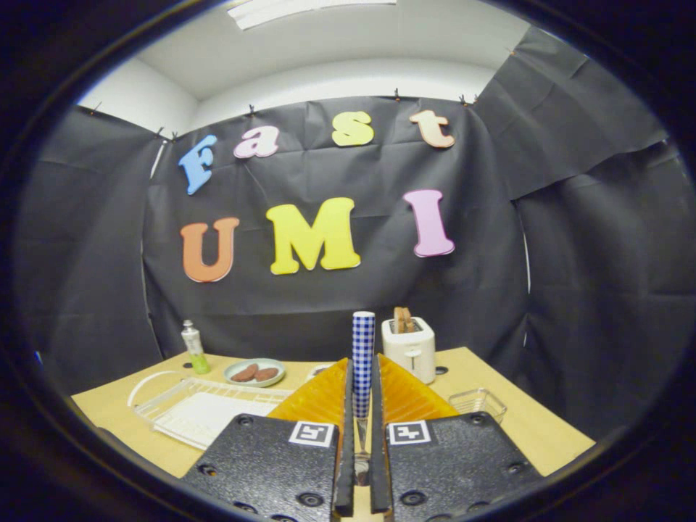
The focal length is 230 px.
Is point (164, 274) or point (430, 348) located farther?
point (164, 274)

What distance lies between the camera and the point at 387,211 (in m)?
0.873

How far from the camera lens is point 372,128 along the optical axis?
91.1 centimetres

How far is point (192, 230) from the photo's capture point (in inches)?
34.74

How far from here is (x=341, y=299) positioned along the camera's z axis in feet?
2.769

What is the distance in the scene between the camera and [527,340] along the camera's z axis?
2.465 feet

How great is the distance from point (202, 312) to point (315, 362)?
21.69 inches

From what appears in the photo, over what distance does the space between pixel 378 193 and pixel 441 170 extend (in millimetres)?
315

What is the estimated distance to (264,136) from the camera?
0.912 m

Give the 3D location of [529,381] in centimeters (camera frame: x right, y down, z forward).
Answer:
(80.7, 62.5, 65.9)

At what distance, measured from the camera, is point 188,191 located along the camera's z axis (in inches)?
35.44

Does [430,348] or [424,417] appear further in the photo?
[430,348]

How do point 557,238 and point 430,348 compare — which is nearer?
point 430,348

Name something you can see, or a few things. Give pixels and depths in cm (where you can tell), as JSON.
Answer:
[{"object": "spoon", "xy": [362, 362], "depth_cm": 12.3}, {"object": "ceiling light", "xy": [299, 9]}, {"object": "pale green plate", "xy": [254, 372], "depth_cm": 60.3}, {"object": "white wire dish rack", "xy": [198, 409]}, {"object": "small green-and-white bottle", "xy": [193, 348], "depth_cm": 58.0}, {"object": "small clear wire basket", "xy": [478, 403]}]

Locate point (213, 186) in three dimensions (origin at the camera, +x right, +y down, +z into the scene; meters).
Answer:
(-0.628, -0.395, 0.898)

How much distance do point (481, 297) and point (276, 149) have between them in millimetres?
1145

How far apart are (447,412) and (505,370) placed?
110.5 cm

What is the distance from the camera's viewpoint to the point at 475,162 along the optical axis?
87.2 centimetres
